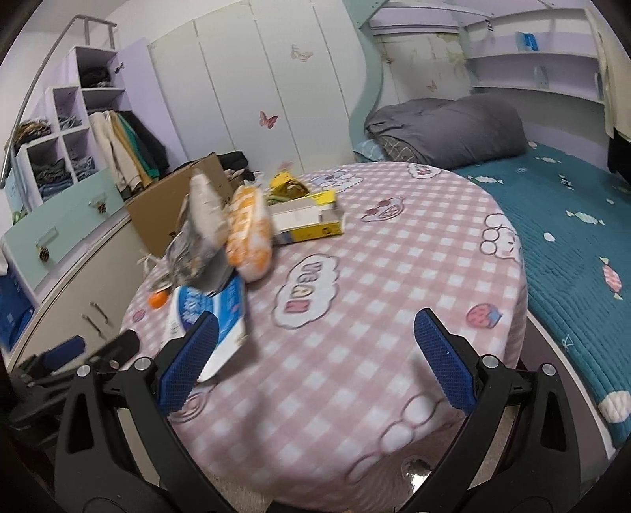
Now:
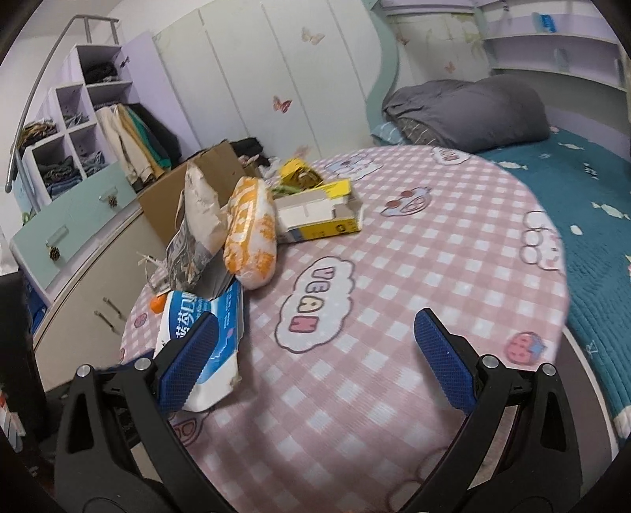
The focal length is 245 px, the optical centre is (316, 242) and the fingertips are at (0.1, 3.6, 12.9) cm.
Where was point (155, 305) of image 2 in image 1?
[155, 300]
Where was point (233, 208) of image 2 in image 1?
[233, 212]
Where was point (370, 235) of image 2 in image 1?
[351, 237]
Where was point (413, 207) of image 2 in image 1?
[388, 214]
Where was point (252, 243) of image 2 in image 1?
[252, 240]
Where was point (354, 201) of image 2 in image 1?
[338, 209]
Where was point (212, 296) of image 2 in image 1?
[213, 289]
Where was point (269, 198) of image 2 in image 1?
[265, 204]
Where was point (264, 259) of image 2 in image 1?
[262, 254]
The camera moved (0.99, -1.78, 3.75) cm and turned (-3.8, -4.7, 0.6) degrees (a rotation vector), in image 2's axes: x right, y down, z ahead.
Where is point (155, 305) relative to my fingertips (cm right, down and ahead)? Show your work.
Same point in image 1: (155, 300)
Lens distortion: large, but it has little effect on this depth
With the camera's turn undone = (155, 300) rotated by (3.8, 4.7, -0.6) degrees = (185, 282)
Parallax in x = 185 - 155 = 30 px
Pixels from centre = 185 - 316 = -131 px
Depth = (focal length * move right - pixels from centre * move ahead) / parallax = (245 * 0.99 - (-131) * 3.75) / 30 = (242.55 - (-491.25)) / 30 = 733.8 / 30 = 24.5 cm
Right of the camera ≈ -19.9 cm
Down from the camera ≈ 7.7 cm
Offset = (right, down, depth) - fingertips = (-19.9, 7.7, 24.5) - (0.1, 3.6, 12.9) = (-20.0, 4.1, 11.6) cm
If I closed now, would that point be between the fingertips? no
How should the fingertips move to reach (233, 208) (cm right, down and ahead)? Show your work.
Same point in image 1: (233, 212)
Lens distortion: small
With the camera's turn undone = (233, 212) rotated by (3.8, 4.7, -0.6) degrees = (254, 197)
Parallax in x = 254 - 233 = 21 px
Pixels from centre = 254 - 316 = -62 px
Depth = (focal length * move right - pixels from centre * move ahead) / parallax = (245 * 0.99 - (-62) * 3.75) / 21 = (242.55 - (-232.5)) / 21 = 475.05 / 21 = 22.6 cm
Right of the camera ≈ -8.1 cm
Down from the camera ≈ -3.4 cm
Offset = (right, down, depth) - fingertips = (-8.1, -3.4, 22.6) - (0.1, 3.6, 12.9) = (-8.2, -7.0, 9.7) cm
If I closed now, would that point be between the fingertips? no
